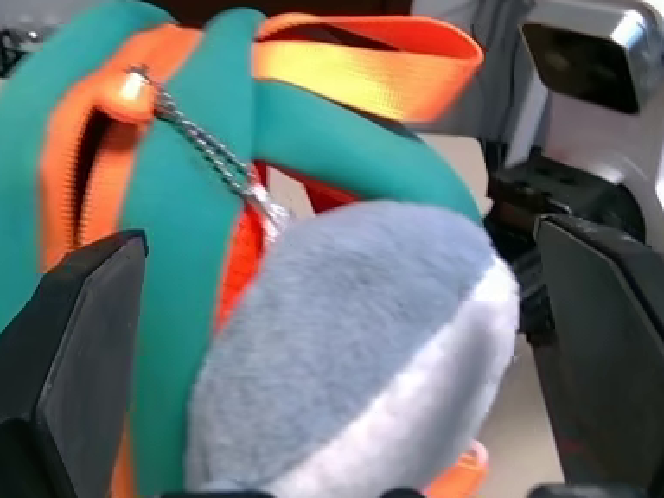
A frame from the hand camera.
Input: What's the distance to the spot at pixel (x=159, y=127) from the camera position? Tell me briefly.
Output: About 0.167 meters from the camera.
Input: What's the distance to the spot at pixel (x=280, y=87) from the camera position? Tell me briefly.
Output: About 0.200 meters from the camera.
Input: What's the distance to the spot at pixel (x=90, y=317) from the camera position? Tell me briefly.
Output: About 0.096 meters from the camera.
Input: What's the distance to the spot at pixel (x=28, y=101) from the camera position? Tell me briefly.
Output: About 0.183 meters from the camera.
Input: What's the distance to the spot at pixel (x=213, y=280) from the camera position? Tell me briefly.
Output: About 0.154 meters from the camera.
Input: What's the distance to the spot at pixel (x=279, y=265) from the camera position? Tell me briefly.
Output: About 0.148 meters from the camera.
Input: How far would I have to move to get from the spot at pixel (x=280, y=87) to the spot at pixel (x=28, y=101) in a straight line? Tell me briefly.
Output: Around 0.071 meters.
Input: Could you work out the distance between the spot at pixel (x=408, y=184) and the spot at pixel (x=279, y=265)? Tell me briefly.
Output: About 0.065 meters.
